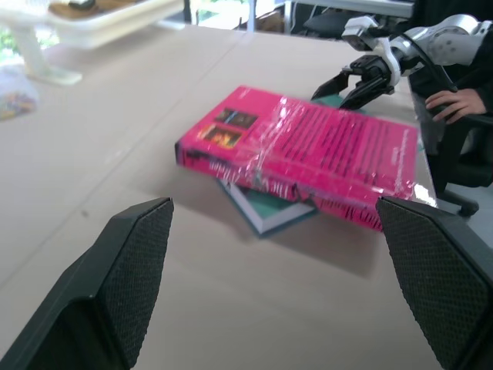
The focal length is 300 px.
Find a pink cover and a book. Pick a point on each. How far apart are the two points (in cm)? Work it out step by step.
Pink cover: pixel (293, 149), depth ≈ 30.6 cm
Book: pixel (267, 212), depth ≈ 29.5 cm
Offset across the image ≈ 6.8 cm
Depth offset = 30.6 - 29.5 = 1.1 cm
Total distance = √(offset across the image² + depth offset²) = √(6.8² + 1.1²) = 6.9 cm
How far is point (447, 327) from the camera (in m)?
0.067
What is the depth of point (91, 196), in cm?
30.1
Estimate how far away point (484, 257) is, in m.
0.062
